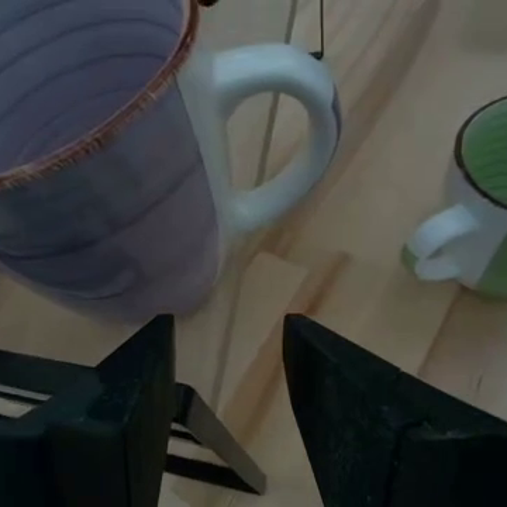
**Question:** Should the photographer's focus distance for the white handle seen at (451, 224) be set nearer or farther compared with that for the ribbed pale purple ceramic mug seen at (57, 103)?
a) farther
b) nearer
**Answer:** a) farther

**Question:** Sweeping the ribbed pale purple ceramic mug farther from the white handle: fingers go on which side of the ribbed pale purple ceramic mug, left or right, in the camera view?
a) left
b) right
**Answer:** b) right

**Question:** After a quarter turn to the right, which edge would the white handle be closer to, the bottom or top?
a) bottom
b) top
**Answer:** a) bottom

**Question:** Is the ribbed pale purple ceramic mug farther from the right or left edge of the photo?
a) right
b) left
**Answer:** a) right

